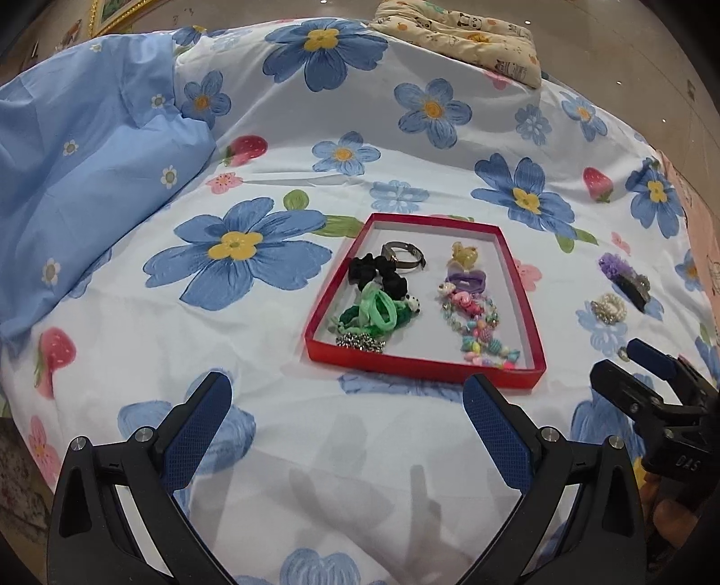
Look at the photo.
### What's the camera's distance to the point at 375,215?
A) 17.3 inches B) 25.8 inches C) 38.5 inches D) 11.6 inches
A

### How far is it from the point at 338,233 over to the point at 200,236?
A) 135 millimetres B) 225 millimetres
B

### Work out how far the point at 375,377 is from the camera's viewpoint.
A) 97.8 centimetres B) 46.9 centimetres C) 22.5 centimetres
C

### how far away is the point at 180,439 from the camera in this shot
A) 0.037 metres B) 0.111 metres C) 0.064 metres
C

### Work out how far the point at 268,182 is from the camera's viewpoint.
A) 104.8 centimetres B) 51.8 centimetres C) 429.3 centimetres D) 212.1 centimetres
B

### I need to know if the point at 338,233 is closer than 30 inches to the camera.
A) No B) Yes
B

